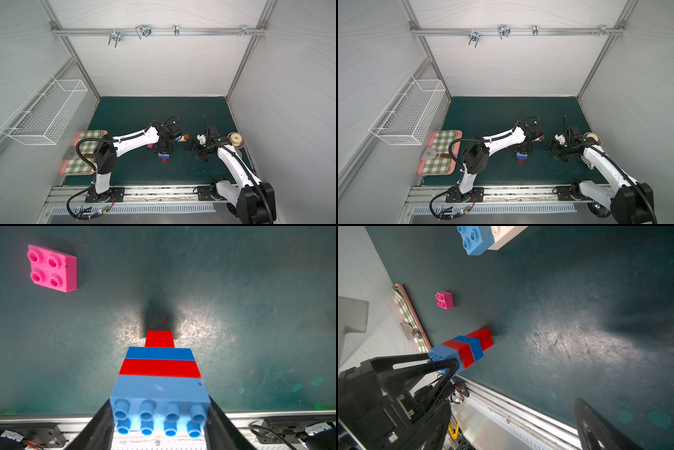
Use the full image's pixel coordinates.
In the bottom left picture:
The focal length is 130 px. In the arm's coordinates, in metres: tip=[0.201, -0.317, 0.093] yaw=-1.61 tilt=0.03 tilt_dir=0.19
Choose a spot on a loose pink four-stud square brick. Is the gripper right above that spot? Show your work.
Loose pink four-stud square brick: pixel (53, 268)
Going straight down, the gripper lands at: (158, 406)
Error right in the picture ≈ -0.097 m
Error up in the picture ≈ 0.090 m
Picture right, in the arm's axes = (cos(yaw), sin(yaw)) = (cos(-1.61), sin(-1.61)) = (-0.039, -0.999)
Picture up, in the arm's axes = (-sin(yaw), cos(yaw)) = (0.999, -0.039)
Move = error right · picture right + error up · picture up = -0.097 · (-0.039, -0.999) + 0.090 · (0.999, -0.039) = (0.094, 0.093) m
New position = tip + move = (0.201, -0.317) + (0.094, 0.093) = (0.295, -0.224) m
Length of the move = √(0.094² + 0.093²) = 0.132 m
Lined up (within 0.02 m)? 0.132 ≥ 0.02, so no
